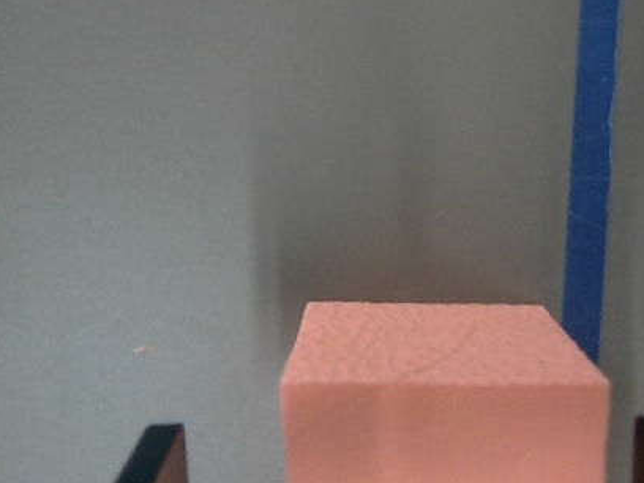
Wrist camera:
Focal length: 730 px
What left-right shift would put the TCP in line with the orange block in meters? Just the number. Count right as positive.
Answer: 0.005
